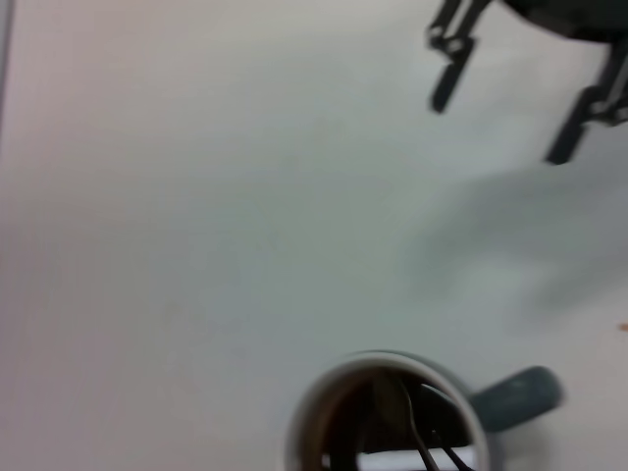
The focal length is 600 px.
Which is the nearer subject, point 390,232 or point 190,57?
point 390,232

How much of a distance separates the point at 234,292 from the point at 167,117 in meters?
0.139

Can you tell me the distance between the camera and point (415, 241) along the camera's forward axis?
0.336 metres

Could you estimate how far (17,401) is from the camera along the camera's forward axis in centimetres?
37.3

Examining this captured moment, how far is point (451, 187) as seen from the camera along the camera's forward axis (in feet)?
1.119

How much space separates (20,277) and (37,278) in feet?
0.046

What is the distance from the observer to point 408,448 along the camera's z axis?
0.302 metres

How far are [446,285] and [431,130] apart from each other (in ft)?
0.311

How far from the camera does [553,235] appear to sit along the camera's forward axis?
1.041 ft

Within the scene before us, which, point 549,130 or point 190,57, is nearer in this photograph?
point 549,130

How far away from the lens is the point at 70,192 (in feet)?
1.360

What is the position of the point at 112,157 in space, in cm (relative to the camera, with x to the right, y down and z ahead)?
(-13.4, -5.6, 41.4)

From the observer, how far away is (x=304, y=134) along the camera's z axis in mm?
379

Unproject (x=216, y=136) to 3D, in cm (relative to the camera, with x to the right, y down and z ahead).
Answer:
(-6.0, -6.7, 39.7)

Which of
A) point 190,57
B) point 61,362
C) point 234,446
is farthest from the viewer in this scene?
point 190,57

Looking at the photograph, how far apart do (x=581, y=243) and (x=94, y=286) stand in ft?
0.947

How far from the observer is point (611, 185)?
31.8 centimetres

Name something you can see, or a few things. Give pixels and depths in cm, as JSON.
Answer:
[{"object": "cup", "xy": [309, 417], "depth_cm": 25.6}]
